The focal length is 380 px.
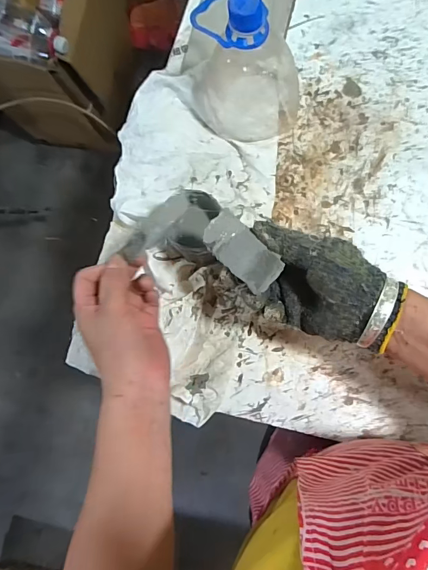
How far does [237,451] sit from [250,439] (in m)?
0.06

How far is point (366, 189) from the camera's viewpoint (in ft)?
1.43

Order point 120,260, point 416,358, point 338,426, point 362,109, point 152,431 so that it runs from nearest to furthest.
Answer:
point 416,358 < point 152,431 < point 120,260 < point 338,426 < point 362,109

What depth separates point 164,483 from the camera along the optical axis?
1.066ft

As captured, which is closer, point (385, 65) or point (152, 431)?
point (152, 431)

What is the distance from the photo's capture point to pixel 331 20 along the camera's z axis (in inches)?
18.69

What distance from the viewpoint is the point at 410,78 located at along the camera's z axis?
0.45 m

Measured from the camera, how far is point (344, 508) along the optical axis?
223 mm

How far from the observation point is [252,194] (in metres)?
0.45

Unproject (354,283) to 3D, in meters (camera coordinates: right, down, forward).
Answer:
(0.109, -0.001, 0.279)

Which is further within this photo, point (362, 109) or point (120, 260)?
point (362, 109)

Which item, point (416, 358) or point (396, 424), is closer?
point (416, 358)

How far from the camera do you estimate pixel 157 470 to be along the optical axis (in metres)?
0.32

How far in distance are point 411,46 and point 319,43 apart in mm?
114

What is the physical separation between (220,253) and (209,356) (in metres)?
0.15

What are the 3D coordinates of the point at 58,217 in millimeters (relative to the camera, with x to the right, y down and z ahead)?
(-543, -238, 1546)

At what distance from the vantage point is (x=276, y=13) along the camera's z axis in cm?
48.9

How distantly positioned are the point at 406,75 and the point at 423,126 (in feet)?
0.22

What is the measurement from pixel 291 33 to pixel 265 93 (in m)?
0.09

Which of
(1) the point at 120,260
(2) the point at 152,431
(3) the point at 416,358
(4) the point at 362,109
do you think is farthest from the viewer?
(4) the point at 362,109

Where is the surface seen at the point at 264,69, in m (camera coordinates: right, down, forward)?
(0.065, -0.253, 0.466)

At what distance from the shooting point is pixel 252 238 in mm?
313

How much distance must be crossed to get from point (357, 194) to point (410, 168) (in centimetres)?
7.4
